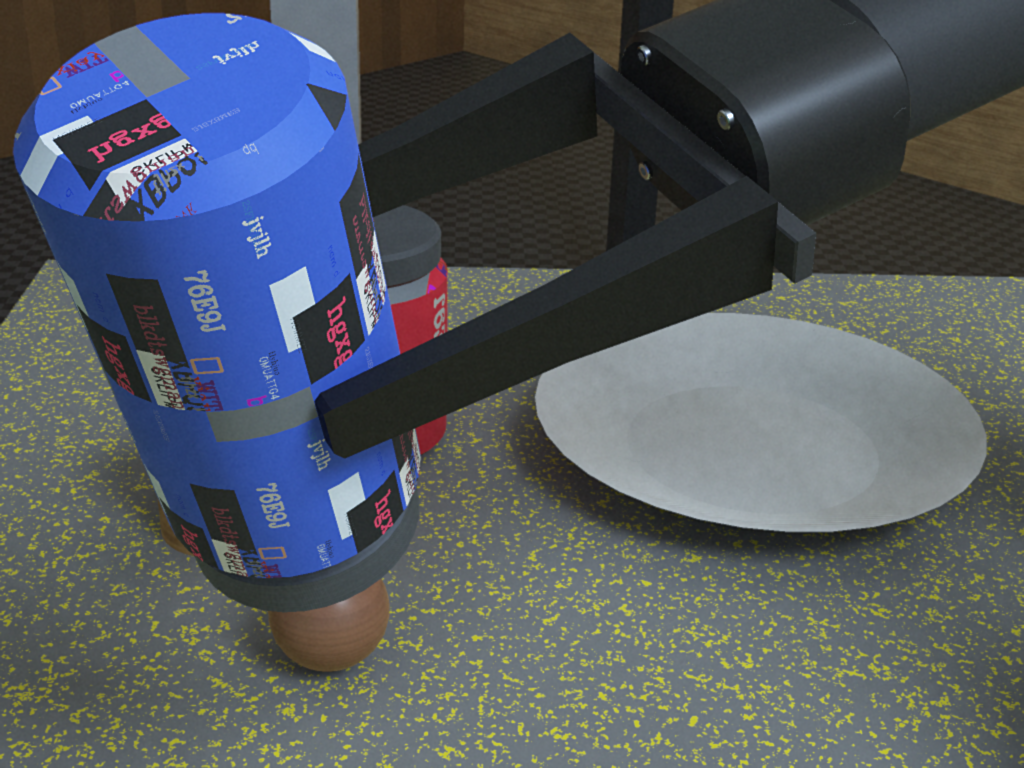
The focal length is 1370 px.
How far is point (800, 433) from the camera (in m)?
0.642
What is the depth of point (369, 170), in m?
0.340
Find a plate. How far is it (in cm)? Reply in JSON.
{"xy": [765, 424], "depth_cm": 64.9}
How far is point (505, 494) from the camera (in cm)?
59.6
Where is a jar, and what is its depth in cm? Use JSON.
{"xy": [229, 293], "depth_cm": 25.8}
